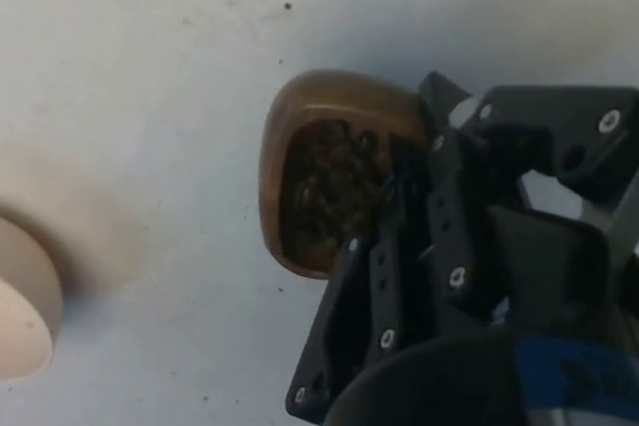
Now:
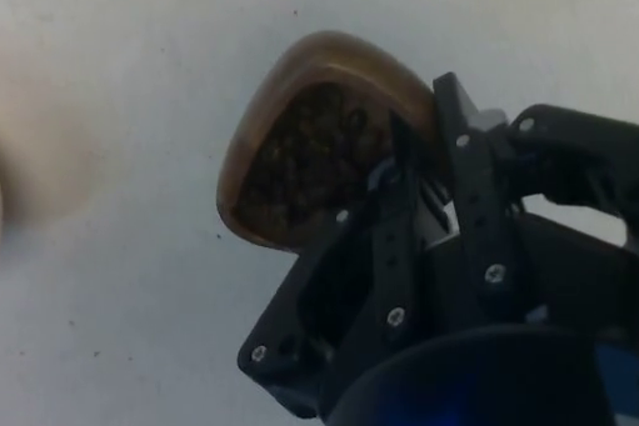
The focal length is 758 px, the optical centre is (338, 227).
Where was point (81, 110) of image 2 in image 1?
[109, 190]
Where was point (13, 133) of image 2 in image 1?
[59, 218]
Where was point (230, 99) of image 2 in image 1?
[244, 159]
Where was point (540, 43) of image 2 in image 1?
[586, 42]
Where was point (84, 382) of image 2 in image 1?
[202, 425]
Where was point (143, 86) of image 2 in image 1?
[156, 160]
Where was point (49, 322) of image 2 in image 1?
[152, 376]
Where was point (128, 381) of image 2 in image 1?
[241, 423]
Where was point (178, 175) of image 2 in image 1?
[219, 238]
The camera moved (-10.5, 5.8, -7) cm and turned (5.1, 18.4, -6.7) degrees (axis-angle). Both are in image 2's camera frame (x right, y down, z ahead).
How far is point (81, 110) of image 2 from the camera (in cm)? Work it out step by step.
Match in image 1: (109, 190)
Lens distortion: small
With the camera's turn undone = (109, 190) rotated by (-5.1, -18.4, 6.7) degrees = (-192, 211)
Shift in x = -192 - 81 = -273 px
Pixels from centre = -192 - 338 = -530 px
Depth = (focal length × move right - pixels from centre × move ahead) / shift = (758 × (-10.5) - (-530) × (-7)) / (-273) = (-7959 - 3710) / (-273) = -11669 / (-273) = 42.7 cm
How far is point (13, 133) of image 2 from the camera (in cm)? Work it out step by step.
Match in image 1: (59, 218)
Lens distortion: small
With the camera's turn undone = (59, 218) rotated by (-5.1, -18.4, 6.7) degrees = (-268, 236)
Shift in x = -268 - 13 = -281 px
Pixels from centre = -268 - 338 = -606 px
Depth = (focal length × move right - pixels from centre × move ahead) / shift = (758 × (-10.5) - (-606) × (-7)) / (-281) = (-7959 - 4242) / (-281) = -12201 / (-281) = 43.4 cm
